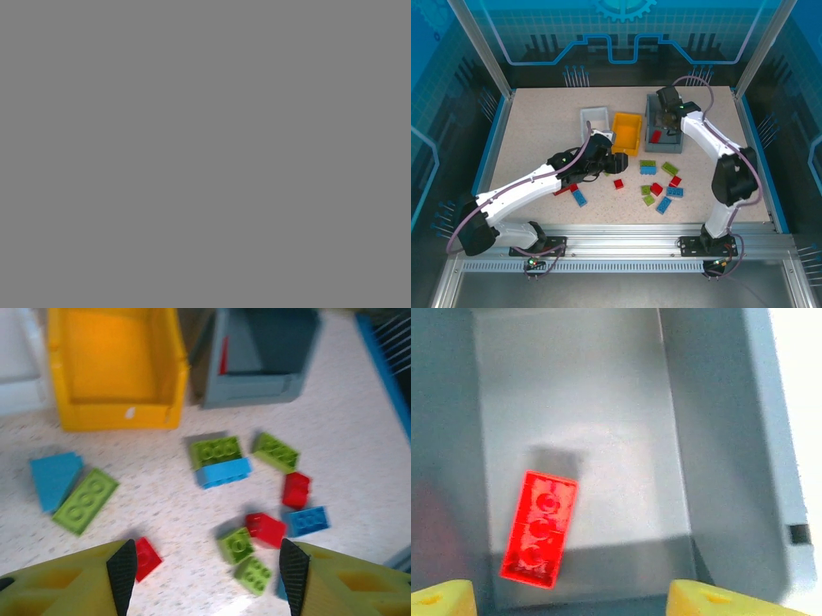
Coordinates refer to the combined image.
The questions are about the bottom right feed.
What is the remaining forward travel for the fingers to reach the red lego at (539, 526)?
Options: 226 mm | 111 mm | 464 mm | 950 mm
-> 111 mm
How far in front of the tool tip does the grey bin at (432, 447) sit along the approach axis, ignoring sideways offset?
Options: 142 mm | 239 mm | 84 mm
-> 84 mm
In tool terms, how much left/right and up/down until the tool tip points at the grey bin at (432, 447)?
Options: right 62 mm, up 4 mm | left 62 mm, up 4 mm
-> left 62 mm, up 4 mm
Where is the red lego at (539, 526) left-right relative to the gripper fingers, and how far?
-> Left 17 mm.
